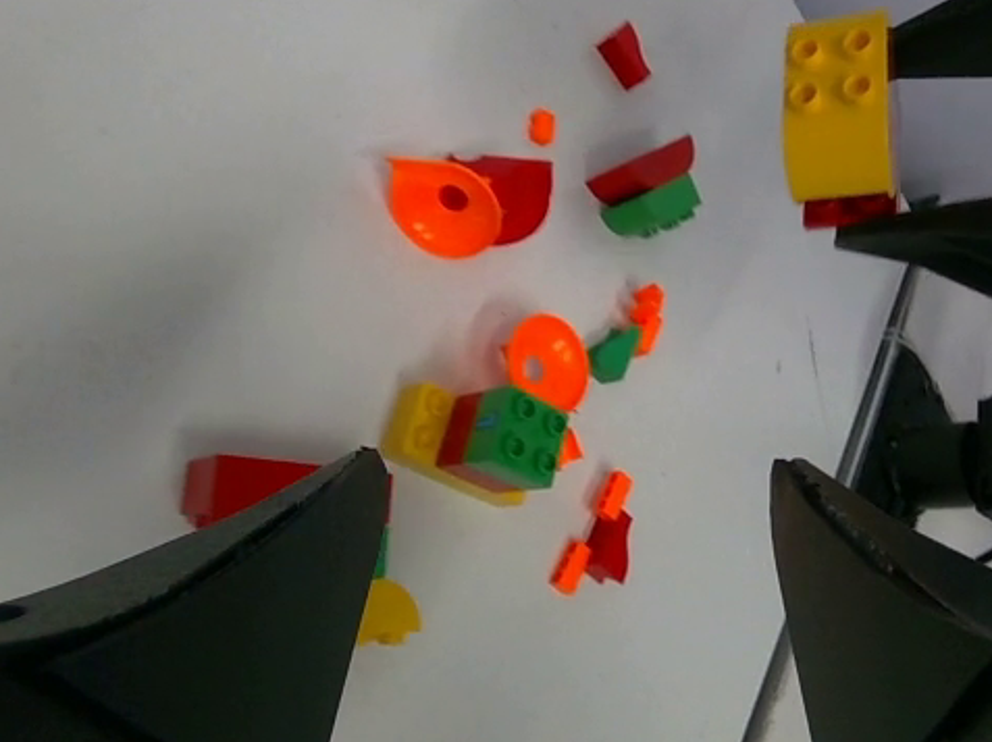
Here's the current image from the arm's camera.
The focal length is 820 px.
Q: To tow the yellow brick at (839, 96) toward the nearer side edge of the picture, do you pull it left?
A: No
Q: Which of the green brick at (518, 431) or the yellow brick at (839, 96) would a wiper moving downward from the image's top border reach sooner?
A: The yellow brick
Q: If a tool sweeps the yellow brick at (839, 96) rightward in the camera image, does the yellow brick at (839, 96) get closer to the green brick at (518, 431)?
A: No
